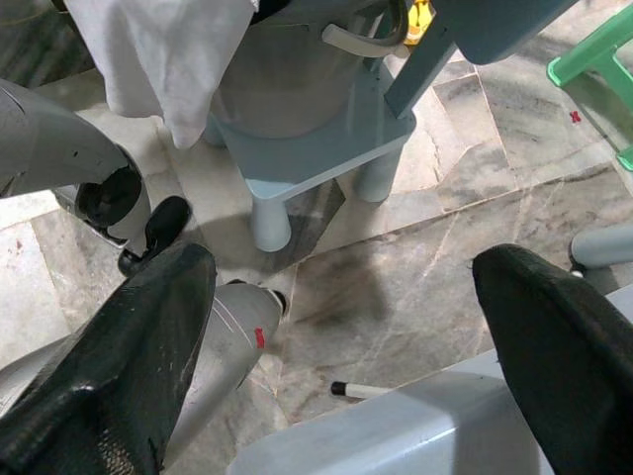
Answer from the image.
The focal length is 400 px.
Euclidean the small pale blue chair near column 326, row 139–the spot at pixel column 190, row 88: 12.3 inches
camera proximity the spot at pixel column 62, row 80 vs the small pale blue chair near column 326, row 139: the small pale blue chair near column 326, row 139
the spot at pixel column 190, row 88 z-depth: 12.5 inches
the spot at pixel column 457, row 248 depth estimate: 33.2 inches
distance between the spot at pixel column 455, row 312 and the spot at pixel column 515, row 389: 30.9 inches
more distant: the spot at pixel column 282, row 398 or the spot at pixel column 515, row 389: the spot at pixel column 282, row 398
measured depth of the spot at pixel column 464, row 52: 16.6 inches
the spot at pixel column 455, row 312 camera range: 32.2 inches
